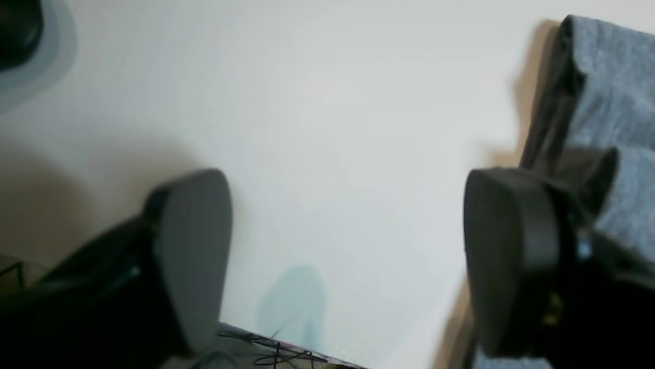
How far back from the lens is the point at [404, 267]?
21.6 centimeters
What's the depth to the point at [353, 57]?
24.3 centimeters
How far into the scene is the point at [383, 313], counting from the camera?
21.3 centimeters
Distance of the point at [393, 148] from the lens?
22.9 centimeters
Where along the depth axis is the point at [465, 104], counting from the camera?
22.9 centimeters
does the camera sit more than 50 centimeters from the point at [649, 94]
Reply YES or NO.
NO
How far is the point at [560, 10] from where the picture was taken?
23.2 centimeters
